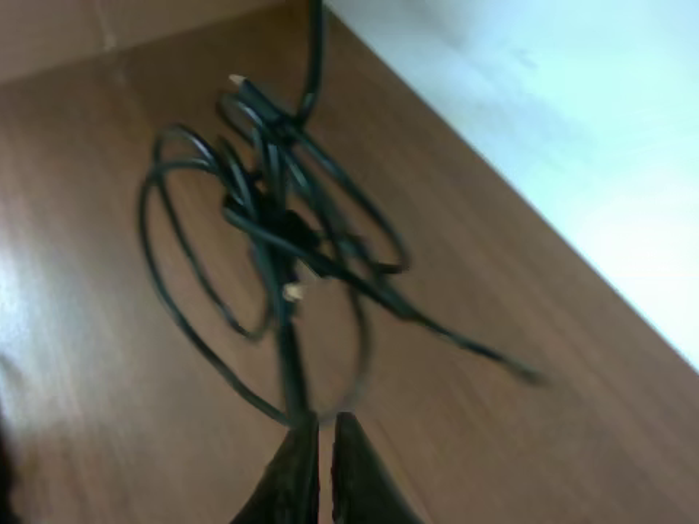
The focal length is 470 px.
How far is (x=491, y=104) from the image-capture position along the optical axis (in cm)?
69.1

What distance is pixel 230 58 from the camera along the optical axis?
84.3 centimetres

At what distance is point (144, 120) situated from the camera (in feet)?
2.440

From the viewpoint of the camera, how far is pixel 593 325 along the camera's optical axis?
614mm

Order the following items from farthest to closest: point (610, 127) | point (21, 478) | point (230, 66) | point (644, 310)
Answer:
1. point (230, 66)
2. point (644, 310)
3. point (610, 127)
4. point (21, 478)

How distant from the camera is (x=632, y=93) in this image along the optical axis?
1.691ft

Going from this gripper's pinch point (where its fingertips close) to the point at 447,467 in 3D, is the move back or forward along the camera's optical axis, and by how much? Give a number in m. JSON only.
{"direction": "forward", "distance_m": 0.411}

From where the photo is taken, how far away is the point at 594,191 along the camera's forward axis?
2.002 feet

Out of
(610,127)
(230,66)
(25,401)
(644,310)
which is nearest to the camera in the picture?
(25,401)

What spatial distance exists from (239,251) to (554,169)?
438 millimetres

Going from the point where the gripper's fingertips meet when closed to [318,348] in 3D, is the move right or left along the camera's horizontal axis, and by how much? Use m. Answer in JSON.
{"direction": "left", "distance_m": 0.033}

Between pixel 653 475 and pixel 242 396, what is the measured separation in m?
0.455

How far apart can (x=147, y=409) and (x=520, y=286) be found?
483 mm

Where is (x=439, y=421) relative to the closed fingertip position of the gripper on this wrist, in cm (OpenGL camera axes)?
(10.4, -14.3, -43.6)

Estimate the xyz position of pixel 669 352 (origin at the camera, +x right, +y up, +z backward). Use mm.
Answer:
(397, -113, -602)

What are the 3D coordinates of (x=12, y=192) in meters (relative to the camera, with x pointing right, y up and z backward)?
(-0.480, 0.099, -0.646)

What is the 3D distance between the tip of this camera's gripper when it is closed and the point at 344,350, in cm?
47.5

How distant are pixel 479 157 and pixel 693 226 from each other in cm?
31.4

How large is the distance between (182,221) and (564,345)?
0.523 m

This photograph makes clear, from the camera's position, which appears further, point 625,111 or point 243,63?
point 243,63

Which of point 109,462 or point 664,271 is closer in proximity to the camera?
point 109,462

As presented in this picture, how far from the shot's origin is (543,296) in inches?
24.83

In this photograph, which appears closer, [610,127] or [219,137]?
[610,127]

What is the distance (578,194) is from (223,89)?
0.580 metres

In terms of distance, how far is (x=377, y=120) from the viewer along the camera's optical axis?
78.4cm

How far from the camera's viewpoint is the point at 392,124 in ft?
2.567

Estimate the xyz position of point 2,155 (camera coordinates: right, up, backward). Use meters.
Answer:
(-0.522, 0.161, -0.680)
